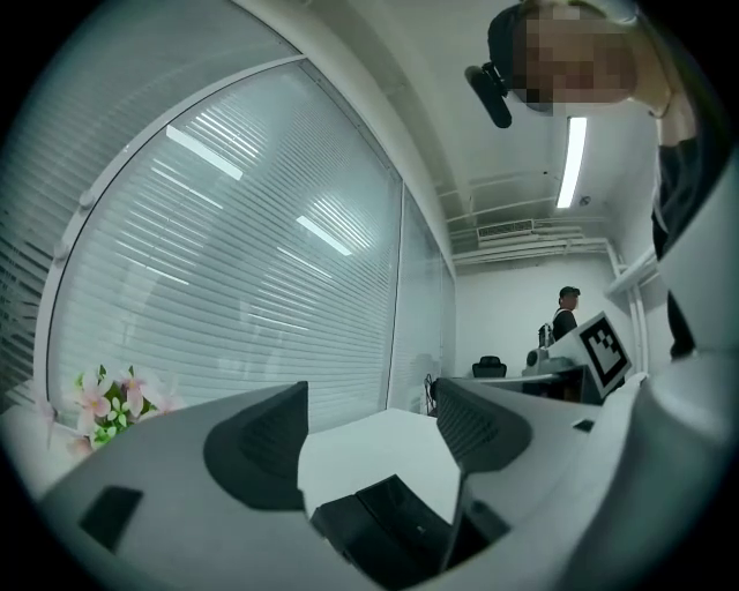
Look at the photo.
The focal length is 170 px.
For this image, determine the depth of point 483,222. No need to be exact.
239 cm
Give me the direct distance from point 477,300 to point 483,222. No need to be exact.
128 cm
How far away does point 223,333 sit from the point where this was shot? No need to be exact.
31 cm
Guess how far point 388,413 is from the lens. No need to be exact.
70 cm
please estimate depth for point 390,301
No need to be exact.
87 cm
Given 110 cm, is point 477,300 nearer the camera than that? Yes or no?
No
